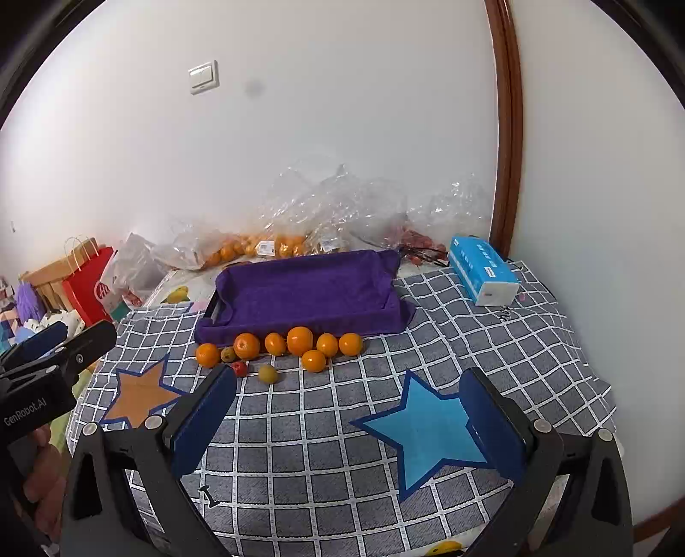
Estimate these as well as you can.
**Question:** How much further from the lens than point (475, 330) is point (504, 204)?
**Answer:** 0.248 meters

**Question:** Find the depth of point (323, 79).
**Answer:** 0.483 meters

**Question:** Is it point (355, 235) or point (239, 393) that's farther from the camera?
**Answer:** point (355, 235)

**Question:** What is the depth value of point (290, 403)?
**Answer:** 0.309 meters

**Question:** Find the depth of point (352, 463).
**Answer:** 0.243 meters

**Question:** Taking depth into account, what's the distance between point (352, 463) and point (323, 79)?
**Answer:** 0.743 meters

